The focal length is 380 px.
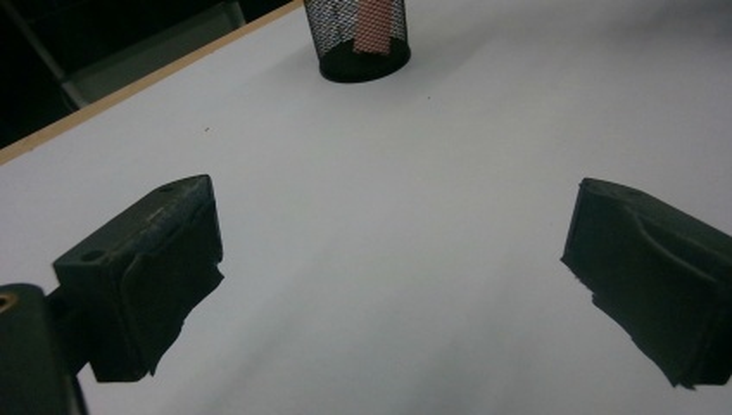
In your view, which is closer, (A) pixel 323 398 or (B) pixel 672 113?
(A) pixel 323 398

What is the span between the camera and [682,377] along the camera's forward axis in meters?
0.062

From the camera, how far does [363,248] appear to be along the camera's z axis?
0.188m

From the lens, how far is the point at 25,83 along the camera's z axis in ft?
4.164

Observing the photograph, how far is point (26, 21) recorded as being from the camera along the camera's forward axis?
1.212m

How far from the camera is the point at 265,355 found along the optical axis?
6.13 inches

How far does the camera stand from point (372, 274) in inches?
6.94

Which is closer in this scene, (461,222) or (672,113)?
(461,222)

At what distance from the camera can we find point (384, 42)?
0.306 m

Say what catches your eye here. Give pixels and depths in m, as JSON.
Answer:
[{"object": "pink strip", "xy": [373, 25], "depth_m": 0.294}, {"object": "cup", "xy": [356, 40], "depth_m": 0.302}]

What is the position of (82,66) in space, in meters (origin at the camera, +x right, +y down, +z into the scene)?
(-1.066, -0.528, 1.399)

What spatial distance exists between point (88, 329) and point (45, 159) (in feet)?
1.127

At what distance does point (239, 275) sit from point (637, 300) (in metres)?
0.166

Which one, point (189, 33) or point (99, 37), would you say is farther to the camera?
point (189, 33)

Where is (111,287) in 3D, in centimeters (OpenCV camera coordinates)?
(-4.1, 1.3, 6.1)

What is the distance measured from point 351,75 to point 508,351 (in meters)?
0.246

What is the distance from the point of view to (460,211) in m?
0.194

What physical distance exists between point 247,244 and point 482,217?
4.93 inches
